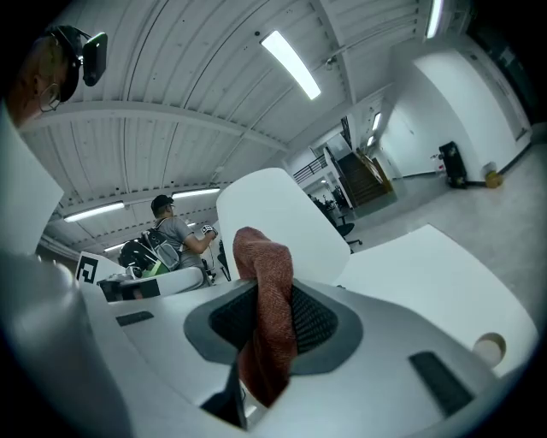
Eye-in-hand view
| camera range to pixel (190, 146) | 1.9 meters |
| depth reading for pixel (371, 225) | 2.6 meters |
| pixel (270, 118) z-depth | 2.1 meters |
